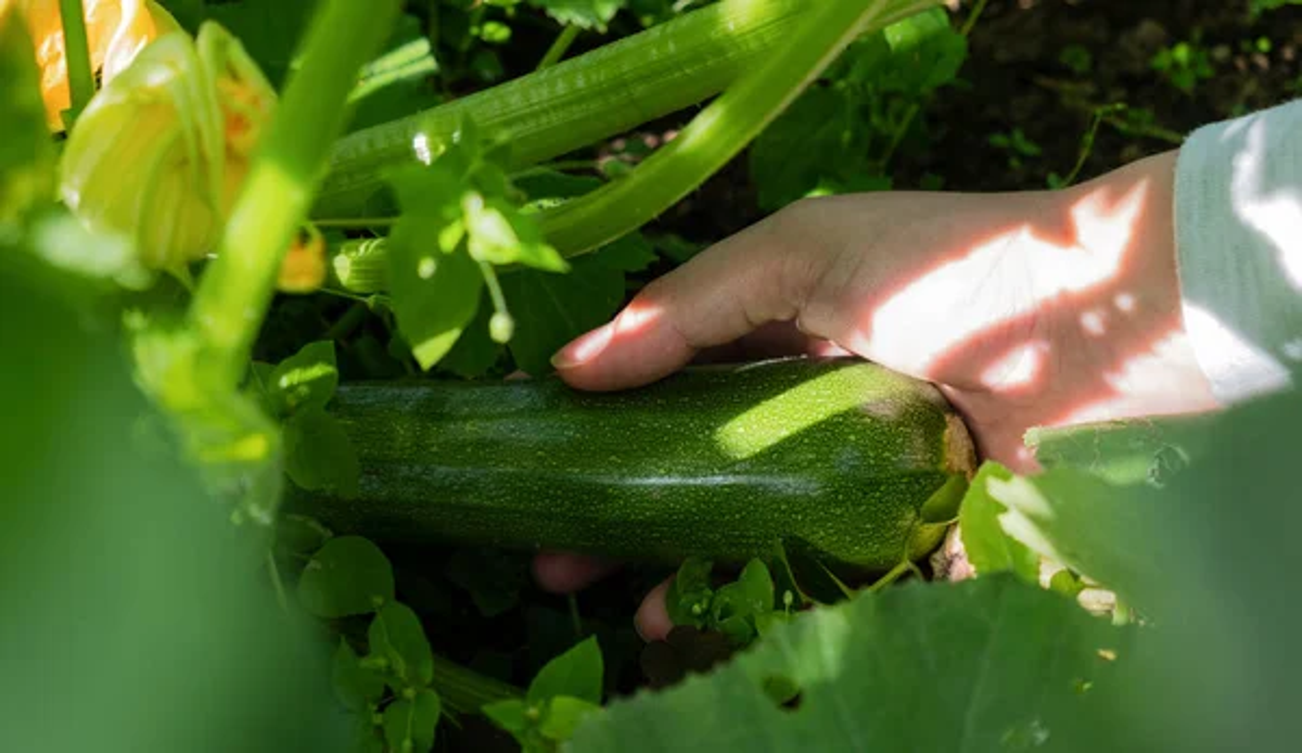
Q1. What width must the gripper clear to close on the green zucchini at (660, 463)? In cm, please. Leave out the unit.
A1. 4.3

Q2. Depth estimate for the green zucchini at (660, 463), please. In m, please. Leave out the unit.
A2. 0.471

